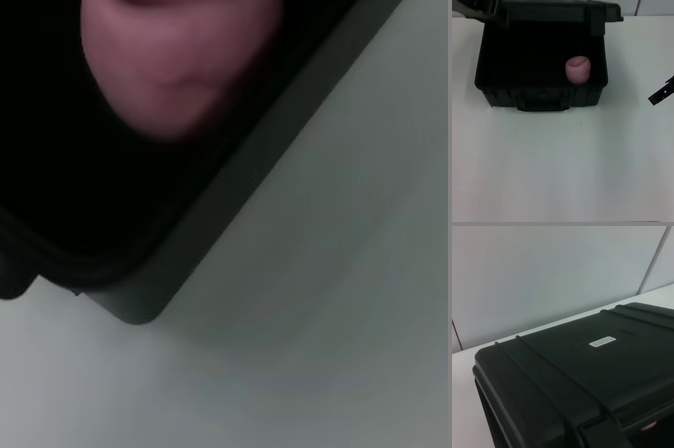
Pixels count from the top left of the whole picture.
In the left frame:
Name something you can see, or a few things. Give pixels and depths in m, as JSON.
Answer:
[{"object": "peach", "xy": [180, 23], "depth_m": 0.276}]

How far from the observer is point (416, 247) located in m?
0.328

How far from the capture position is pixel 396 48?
0.339 m

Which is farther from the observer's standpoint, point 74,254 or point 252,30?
point 252,30

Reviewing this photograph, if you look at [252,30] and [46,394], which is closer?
[252,30]

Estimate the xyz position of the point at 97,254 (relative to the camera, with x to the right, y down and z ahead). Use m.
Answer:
(-0.029, 0.007, 0.230)

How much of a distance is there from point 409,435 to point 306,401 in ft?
0.105

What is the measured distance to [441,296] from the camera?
32.6 centimetres

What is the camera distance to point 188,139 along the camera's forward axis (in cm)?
30.2

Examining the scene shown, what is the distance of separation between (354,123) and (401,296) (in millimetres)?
58

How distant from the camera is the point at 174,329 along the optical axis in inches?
12.74

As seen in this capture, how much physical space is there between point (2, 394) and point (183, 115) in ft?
0.358

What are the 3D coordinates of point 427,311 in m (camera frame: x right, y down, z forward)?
(0.063, 0.027, 0.325)

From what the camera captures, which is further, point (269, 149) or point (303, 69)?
point (269, 149)

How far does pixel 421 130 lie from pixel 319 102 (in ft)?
0.116

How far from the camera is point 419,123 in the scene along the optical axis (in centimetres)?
33.5

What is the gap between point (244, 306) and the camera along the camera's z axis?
325 millimetres

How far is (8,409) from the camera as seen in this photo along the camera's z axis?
1.050 feet
